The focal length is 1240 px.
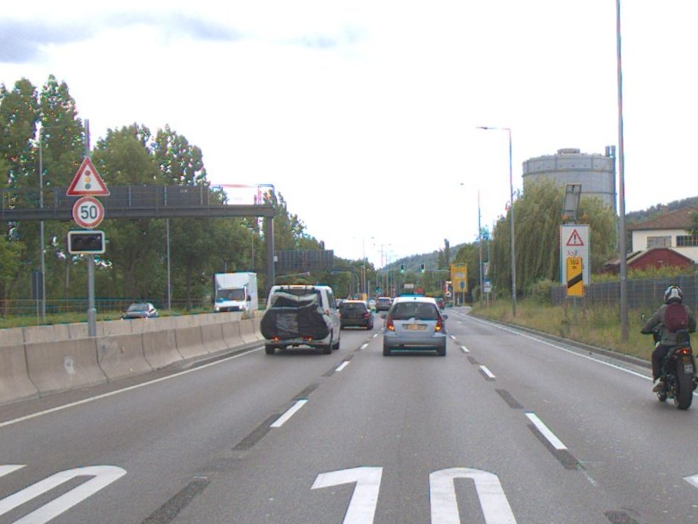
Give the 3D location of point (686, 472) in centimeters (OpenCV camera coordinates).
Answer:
(298, 177, 1072)

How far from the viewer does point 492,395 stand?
19.4 m

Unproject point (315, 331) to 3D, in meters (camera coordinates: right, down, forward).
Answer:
(-0.88, 1.76, 32.98)

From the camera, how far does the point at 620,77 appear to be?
3507 cm

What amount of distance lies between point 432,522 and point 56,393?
1289cm

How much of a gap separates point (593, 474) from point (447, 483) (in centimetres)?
149

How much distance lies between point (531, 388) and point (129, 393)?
6.76 m

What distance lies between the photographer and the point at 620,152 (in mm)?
35064

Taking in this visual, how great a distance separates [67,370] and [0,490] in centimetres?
1129

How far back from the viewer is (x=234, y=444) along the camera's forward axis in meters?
13.1

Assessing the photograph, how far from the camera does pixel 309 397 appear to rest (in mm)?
19445

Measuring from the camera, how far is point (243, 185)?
6285 cm

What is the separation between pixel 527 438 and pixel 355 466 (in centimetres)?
297

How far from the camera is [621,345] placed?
110 ft

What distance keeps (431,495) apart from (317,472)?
5.05ft

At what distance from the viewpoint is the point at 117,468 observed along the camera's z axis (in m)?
11.3

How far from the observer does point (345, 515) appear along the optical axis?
881 cm

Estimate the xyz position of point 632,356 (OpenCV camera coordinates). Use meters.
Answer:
(7.08, 2.26, 30.45)
